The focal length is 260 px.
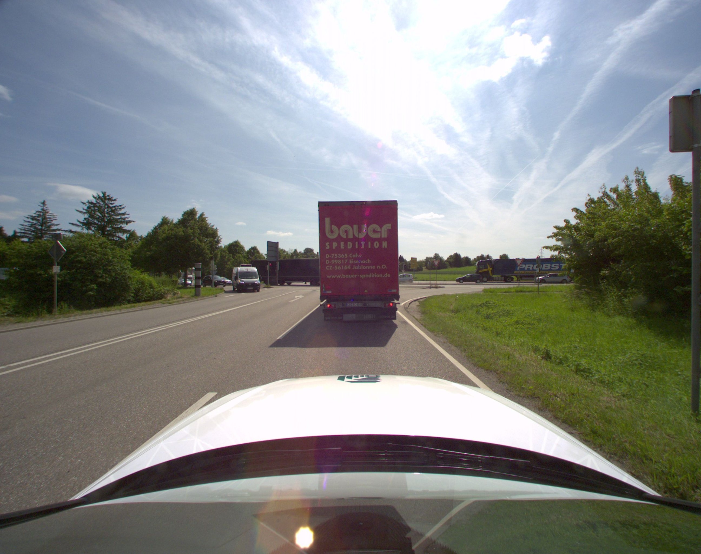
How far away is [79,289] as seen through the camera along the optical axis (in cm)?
1449

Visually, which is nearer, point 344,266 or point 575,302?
point 344,266

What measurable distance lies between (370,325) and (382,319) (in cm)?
89

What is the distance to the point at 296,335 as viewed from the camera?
6889 millimetres

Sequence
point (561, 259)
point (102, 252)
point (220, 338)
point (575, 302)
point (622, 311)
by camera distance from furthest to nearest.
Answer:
point (102, 252)
point (561, 259)
point (575, 302)
point (622, 311)
point (220, 338)

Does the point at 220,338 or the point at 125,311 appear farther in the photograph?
the point at 125,311

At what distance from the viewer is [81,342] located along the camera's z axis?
6.37 metres

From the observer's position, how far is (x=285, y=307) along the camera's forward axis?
1286 centimetres

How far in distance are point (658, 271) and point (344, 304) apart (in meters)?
9.85

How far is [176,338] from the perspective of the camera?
6551 mm

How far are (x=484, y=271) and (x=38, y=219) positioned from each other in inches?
3127

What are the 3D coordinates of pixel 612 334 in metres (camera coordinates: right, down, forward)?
(6.74, 1.53, 6.88)

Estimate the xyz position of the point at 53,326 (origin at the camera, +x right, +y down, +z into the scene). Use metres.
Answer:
(-9.63, 1.63, 8.38)

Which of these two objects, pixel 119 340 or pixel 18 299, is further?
pixel 18 299

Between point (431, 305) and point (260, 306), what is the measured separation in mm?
8869

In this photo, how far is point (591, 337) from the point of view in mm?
6634

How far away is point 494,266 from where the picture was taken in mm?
45442

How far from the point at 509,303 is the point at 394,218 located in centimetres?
800

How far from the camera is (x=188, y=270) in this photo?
124 feet

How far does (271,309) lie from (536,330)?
10.2 metres

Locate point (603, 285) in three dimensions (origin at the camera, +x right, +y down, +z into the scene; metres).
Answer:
(10.25, 0.41, 10.84)

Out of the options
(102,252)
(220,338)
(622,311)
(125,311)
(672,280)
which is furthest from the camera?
(102,252)

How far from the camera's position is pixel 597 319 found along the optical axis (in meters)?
8.47
